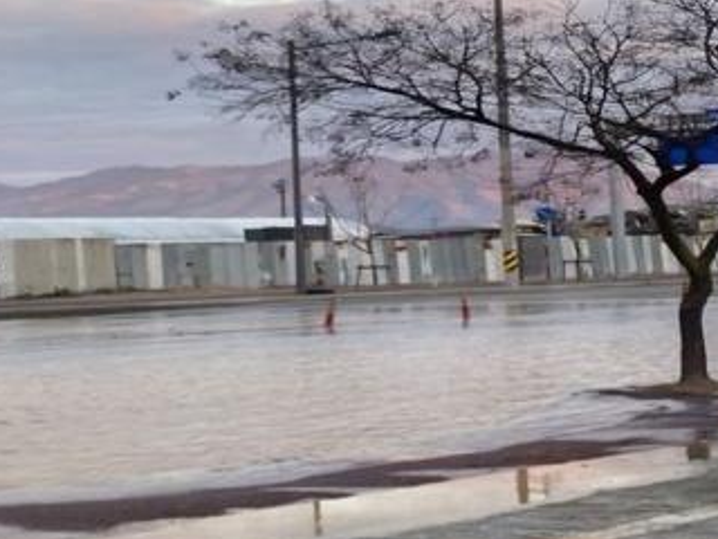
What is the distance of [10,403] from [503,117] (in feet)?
22.9

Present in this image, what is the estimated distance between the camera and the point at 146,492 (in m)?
11.5

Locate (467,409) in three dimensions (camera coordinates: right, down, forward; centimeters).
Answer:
(120, 154, 1679)

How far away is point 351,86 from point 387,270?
5509cm

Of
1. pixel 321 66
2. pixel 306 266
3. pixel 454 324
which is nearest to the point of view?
pixel 321 66

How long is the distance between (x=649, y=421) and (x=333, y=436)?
9.97 feet

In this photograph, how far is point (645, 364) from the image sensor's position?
21.7 m

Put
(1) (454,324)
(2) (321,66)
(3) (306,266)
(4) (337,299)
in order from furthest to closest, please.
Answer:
(3) (306,266) → (4) (337,299) → (1) (454,324) → (2) (321,66)

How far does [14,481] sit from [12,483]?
5.0 inches

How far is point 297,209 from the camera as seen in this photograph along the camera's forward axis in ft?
191

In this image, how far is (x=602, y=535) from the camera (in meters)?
8.66

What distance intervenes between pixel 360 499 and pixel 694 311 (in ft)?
25.3

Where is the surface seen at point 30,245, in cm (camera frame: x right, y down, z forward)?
(-1343, -98, 6344)

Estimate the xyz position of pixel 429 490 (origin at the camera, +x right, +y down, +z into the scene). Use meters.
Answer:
(0.49, 1.54, 10.67)

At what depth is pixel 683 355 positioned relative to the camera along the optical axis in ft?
56.9

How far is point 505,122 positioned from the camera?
1739cm

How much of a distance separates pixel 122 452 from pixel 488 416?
4.02 m

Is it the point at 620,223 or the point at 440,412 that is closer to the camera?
the point at 440,412

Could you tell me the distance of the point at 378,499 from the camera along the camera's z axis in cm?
1041

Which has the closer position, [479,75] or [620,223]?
[479,75]

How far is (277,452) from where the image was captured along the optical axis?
1368 cm

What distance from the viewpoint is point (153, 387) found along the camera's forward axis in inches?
809

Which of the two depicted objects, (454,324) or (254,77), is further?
(454,324)
